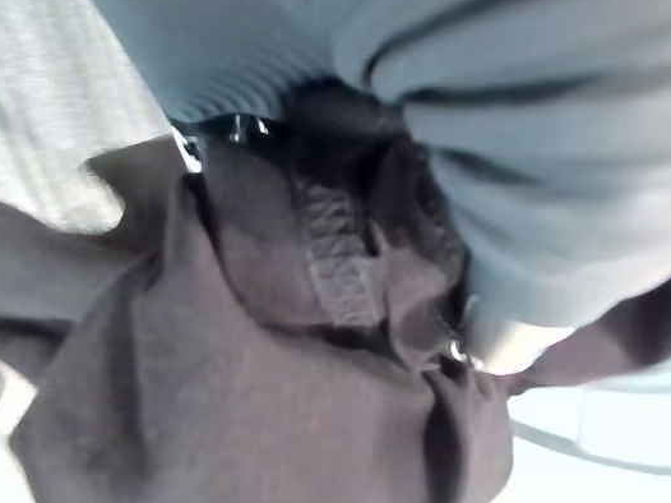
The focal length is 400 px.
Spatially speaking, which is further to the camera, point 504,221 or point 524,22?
point 504,221

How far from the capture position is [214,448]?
8.9 cm

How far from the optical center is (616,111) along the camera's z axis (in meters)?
0.053

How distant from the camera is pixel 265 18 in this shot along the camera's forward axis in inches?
3.11

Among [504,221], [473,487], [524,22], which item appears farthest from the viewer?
[473,487]

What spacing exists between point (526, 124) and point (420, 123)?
0.061ft

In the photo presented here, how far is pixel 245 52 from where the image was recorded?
0.084 m

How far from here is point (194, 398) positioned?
3.62 inches

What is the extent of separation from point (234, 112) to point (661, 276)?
9.9 centimetres

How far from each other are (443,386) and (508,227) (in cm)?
5.0

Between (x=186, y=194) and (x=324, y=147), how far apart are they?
37 mm

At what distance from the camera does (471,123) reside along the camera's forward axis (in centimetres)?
7.0

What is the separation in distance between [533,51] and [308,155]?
5.1 cm

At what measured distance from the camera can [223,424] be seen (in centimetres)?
9.1

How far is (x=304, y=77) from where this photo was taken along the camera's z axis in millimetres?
84

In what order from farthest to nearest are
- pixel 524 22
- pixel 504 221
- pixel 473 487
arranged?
pixel 473 487
pixel 504 221
pixel 524 22

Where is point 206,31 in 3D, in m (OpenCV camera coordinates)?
(-0.025, -0.043, 0.084)

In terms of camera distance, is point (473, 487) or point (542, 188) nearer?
point (542, 188)

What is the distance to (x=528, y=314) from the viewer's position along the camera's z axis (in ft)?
0.318

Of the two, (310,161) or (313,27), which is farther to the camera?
(310,161)

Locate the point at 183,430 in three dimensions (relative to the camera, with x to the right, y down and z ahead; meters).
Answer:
(-0.036, 0.042, 0.090)

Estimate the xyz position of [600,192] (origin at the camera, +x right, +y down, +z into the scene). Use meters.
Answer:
(0.042, -0.009, 0.064)

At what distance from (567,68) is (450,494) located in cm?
10.5
